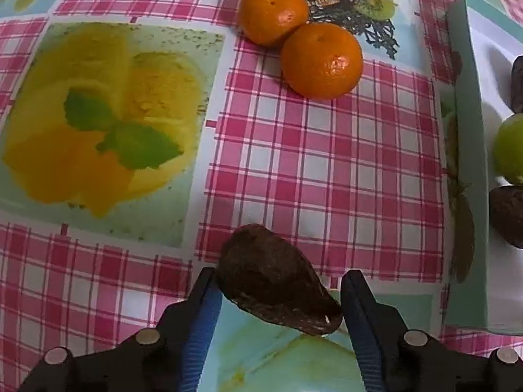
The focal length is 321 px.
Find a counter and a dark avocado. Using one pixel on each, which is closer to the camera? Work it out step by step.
Counter: at (315, 164), depth ≈ 14.7 cm
Dark avocado: at (276, 287), depth ≈ 9.8 cm
Depths: 9.8 < 14.7
Closer to the camera: dark avocado
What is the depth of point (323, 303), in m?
0.103
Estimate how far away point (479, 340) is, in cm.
14.1
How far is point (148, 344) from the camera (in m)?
0.071
